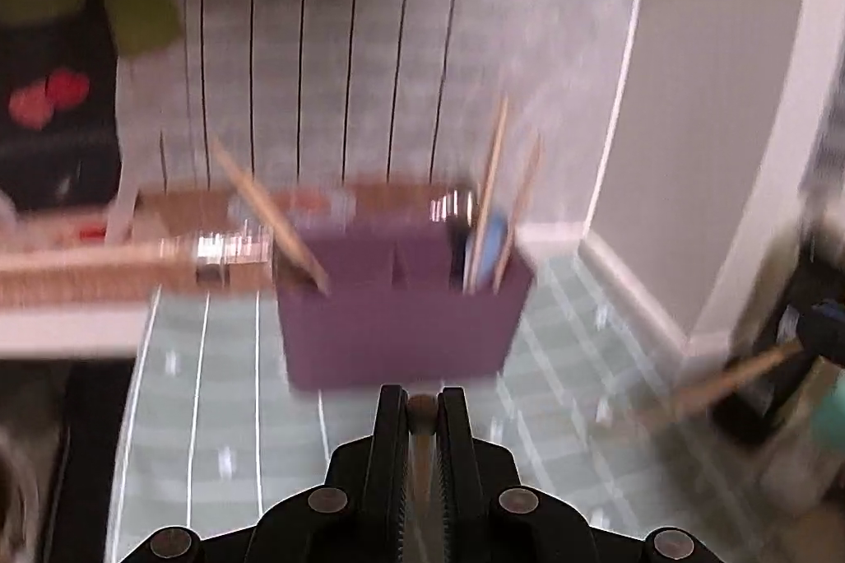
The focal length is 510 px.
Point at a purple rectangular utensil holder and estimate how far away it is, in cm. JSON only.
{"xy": [391, 318], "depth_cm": 35.3}
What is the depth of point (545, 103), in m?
0.451
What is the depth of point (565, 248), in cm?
53.6
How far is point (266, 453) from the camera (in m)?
0.333
